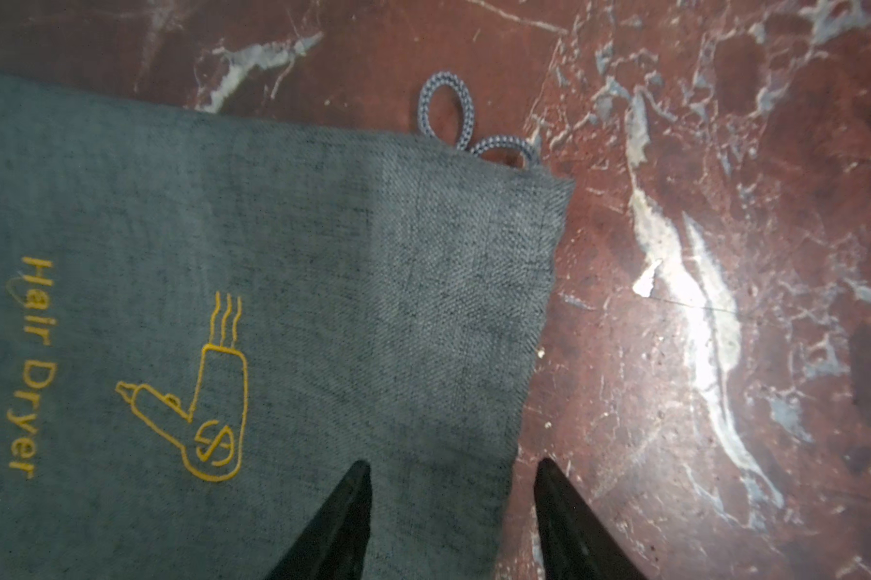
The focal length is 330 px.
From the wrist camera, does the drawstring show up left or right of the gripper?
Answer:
right
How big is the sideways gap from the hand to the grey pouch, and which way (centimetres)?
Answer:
6.8 to the left
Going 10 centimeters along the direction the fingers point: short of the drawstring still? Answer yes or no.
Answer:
No.
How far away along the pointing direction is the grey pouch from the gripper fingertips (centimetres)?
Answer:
4.3
